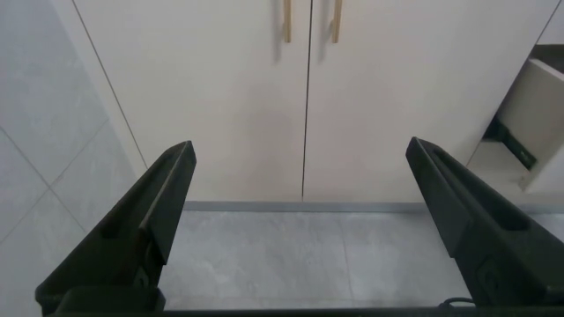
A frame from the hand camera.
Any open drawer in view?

Yes.

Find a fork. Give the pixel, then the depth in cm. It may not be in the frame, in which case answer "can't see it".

can't see it

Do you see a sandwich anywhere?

No.

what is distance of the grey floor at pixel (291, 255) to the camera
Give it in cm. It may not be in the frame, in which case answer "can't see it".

About 84.1 centimetres.

